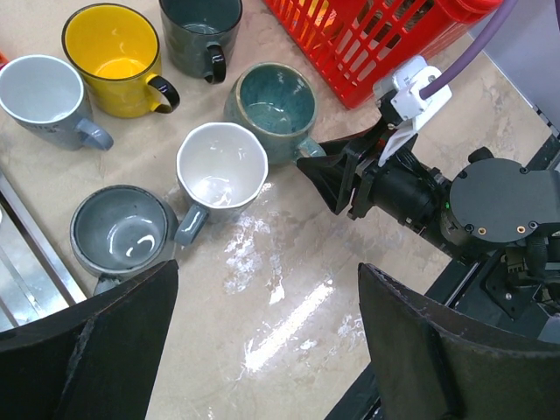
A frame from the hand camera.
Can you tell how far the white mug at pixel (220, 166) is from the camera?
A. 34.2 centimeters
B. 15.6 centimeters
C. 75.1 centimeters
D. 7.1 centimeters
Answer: A. 34.2 centimeters
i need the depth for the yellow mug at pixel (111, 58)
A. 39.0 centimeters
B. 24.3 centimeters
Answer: A. 39.0 centimeters
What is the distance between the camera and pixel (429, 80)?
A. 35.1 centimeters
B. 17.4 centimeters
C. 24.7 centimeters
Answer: C. 24.7 centimeters
